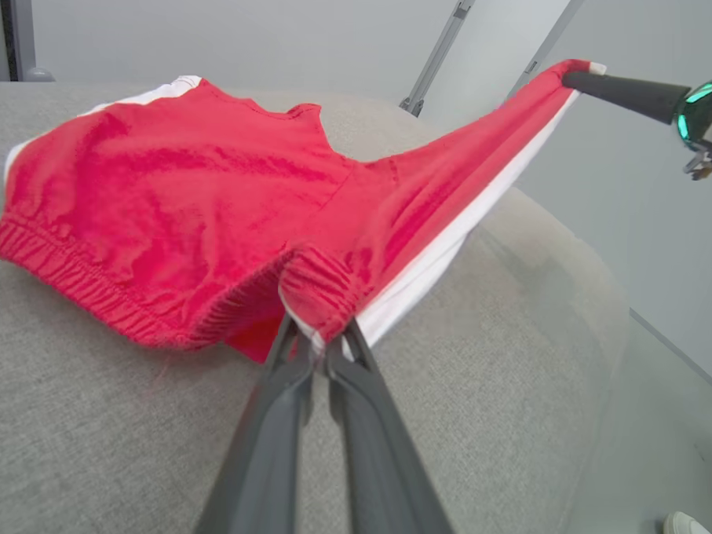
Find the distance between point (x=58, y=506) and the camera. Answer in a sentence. From the viewpoint of this photo, point (x=58, y=506) is 110 millimetres away.
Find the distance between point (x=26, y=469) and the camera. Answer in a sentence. From the viewpoint of this photo, point (x=26, y=469) is 112 millimetres away.
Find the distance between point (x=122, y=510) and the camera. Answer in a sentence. From the viewpoint of this photo, point (x=122, y=510) is 118 millimetres away.
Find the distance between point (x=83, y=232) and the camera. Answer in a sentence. From the viewpoint of this photo, point (x=83, y=232) is 177 millimetres away.
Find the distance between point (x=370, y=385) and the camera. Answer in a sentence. From the viewpoint of this photo, point (x=370, y=385) is 75 millimetres away.
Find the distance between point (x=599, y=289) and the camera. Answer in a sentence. From the viewpoint of this photo, point (x=599, y=289) is 421 millimetres away.
